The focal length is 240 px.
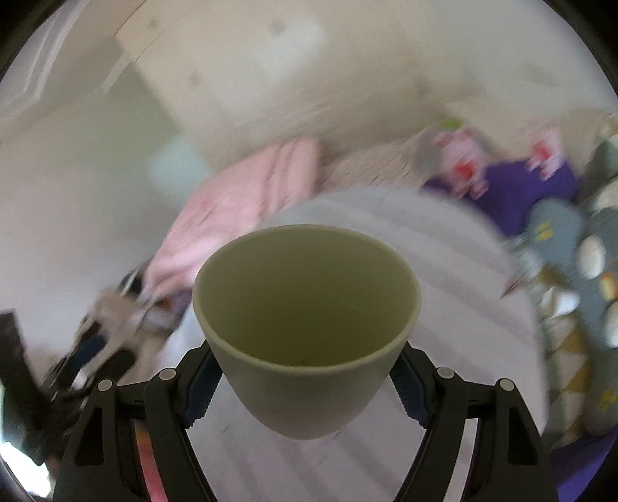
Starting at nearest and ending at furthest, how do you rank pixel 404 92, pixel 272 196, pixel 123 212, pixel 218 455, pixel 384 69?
pixel 218 455, pixel 272 196, pixel 384 69, pixel 404 92, pixel 123 212

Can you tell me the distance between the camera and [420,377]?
71mm

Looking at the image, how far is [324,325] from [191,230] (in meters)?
1.155

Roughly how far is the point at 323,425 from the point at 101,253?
2799mm

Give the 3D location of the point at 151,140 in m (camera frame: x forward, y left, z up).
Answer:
(2.303, 1.968, 1.606)

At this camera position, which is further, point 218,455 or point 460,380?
point 218,455

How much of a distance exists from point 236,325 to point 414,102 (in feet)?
6.512

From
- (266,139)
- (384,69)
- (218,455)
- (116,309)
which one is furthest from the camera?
(266,139)

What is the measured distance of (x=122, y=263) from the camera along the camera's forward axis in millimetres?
2071

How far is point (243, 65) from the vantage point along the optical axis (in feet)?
4.234

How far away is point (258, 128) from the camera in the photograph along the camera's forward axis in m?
1.723

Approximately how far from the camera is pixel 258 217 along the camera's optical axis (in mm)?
933

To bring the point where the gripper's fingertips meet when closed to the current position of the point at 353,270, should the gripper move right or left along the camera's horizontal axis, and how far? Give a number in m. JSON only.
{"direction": "right", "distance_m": 0.022}

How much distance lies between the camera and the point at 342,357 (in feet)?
0.434

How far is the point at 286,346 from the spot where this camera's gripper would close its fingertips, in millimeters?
19

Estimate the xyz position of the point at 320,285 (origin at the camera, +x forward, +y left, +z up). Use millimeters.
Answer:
(120, -8, -10)

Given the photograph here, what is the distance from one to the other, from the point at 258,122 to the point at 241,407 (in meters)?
1.988

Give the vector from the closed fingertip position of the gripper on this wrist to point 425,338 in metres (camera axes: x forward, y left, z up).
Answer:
(0.089, -0.126, -0.041)

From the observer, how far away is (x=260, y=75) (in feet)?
4.471

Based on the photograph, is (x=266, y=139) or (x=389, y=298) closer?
(x=389, y=298)

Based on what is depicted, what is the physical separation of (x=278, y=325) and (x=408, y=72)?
194.6cm

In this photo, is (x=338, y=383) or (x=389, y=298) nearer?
(x=338, y=383)

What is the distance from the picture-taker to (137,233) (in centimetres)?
223.5

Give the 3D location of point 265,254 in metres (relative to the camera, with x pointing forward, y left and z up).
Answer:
(0.112, 0.018, 0.005)

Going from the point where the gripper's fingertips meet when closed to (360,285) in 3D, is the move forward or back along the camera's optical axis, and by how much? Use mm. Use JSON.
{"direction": "back", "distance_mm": 18}

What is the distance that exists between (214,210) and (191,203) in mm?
432

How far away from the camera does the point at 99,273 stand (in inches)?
71.86
